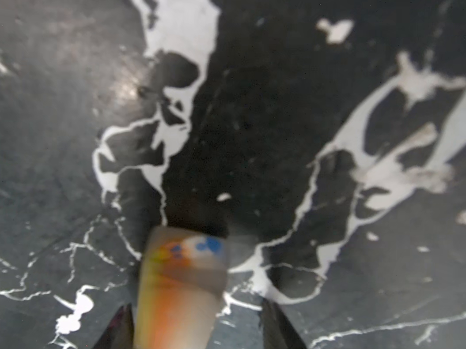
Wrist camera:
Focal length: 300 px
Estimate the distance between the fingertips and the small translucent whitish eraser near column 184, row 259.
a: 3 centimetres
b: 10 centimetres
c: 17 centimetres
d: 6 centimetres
a
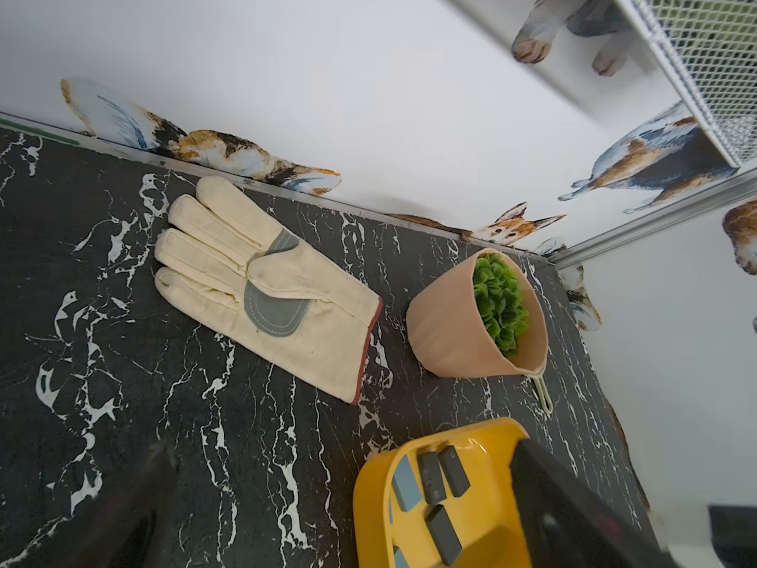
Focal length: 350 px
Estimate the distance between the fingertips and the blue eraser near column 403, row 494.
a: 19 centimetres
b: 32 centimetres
b
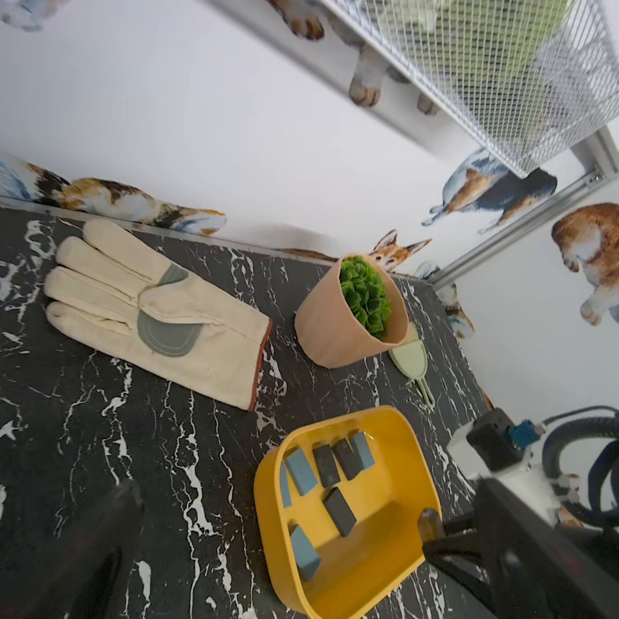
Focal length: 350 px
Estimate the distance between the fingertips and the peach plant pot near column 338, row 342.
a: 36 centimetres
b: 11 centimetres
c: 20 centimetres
a
